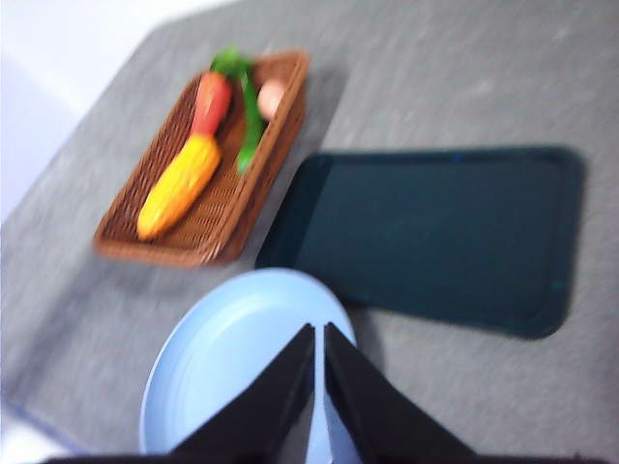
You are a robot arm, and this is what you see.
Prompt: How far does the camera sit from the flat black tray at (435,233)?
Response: 35.4 cm

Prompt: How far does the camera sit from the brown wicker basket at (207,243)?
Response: 39.0 cm

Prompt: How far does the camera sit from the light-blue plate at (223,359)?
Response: 39.2 cm

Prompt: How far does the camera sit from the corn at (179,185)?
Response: 48.8 cm

